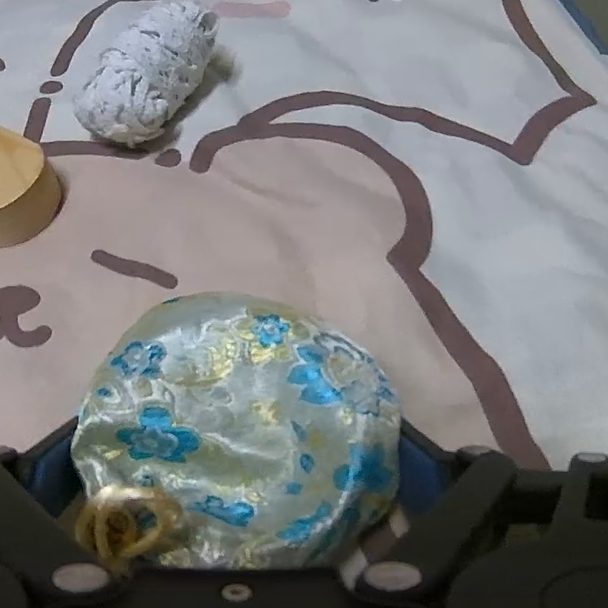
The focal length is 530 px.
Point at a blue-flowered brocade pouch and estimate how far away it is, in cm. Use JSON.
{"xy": [235, 405], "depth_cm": 11.6}
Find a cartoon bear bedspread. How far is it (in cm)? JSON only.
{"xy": [410, 153], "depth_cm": 21.1}
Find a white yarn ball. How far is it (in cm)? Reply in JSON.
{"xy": [156, 63], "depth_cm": 20.8}
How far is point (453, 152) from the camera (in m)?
0.208
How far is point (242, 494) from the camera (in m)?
0.104
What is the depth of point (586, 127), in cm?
19.9
